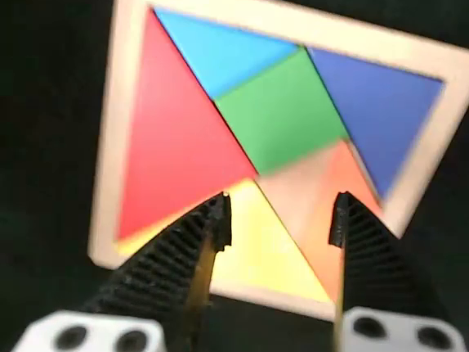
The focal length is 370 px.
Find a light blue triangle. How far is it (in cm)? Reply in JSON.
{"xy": [224, 55], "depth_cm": 13.3}
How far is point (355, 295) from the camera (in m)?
0.09
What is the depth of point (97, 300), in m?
0.09
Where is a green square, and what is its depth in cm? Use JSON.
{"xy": [282, 116], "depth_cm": 14.0}
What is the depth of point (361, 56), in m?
0.13
